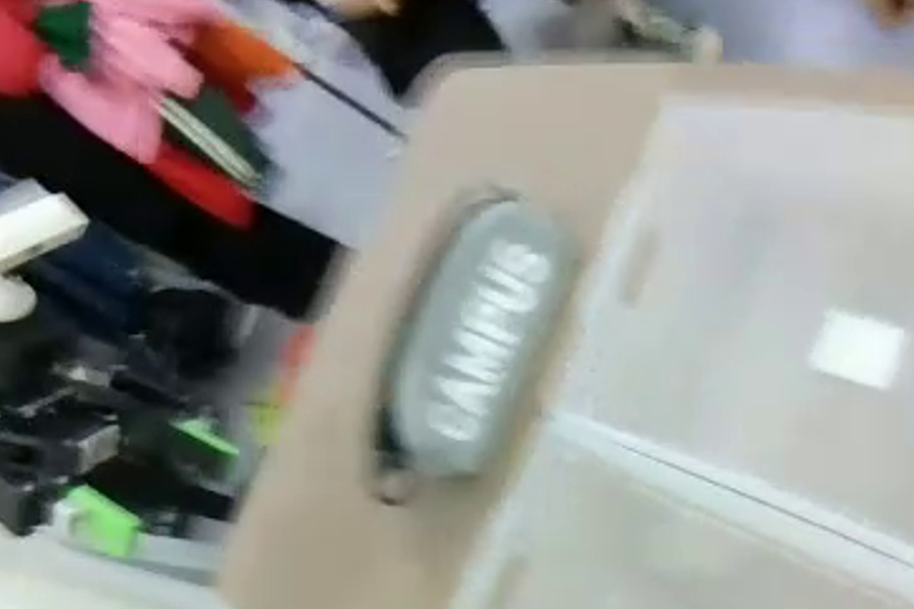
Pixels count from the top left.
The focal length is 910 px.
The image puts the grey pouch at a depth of 65.0cm.
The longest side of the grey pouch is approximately 25.5cm.
